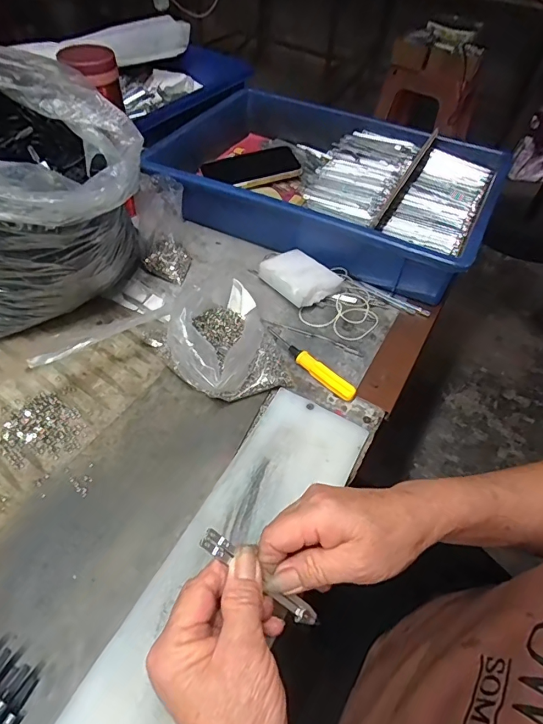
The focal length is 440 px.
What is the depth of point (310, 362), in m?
0.44
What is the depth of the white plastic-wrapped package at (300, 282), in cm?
51.7
